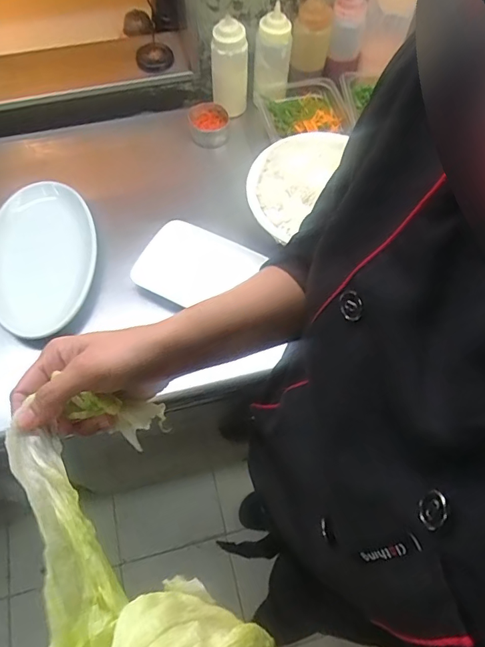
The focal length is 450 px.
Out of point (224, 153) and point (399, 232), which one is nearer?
point (399, 232)

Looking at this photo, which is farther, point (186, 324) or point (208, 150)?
point (208, 150)

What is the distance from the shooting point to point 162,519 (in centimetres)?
123.2

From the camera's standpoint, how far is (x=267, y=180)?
2.249 ft

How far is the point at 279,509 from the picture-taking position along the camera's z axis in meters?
0.32

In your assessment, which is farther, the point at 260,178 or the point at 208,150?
the point at 208,150

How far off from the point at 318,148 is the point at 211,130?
0.22m

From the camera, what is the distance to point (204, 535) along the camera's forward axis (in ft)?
3.97

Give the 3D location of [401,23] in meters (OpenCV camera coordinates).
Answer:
(0.275, -0.521, 0.784)

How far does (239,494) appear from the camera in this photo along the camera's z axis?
1271 mm

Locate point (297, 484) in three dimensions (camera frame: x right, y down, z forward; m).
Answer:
(0.037, 0.108, 0.303)

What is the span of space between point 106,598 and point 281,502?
0.413 ft

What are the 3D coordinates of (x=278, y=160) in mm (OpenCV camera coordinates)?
(55, -250, 694)

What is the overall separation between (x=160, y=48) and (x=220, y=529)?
1.12 meters

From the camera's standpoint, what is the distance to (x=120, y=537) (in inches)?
46.93

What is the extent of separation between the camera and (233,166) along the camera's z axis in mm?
810

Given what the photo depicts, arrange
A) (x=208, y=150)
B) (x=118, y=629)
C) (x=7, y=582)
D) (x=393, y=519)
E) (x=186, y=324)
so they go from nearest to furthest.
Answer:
1. (x=393, y=519)
2. (x=118, y=629)
3. (x=186, y=324)
4. (x=208, y=150)
5. (x=7, y=582)

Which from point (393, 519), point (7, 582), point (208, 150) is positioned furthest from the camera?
point (7, 582)

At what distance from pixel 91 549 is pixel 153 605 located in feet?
0.16

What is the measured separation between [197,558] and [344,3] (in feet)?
4.09

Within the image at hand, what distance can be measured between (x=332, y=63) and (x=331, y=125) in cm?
10.9

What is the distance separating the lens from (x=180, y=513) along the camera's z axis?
124.6cm

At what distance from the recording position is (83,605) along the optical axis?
0.854 ft
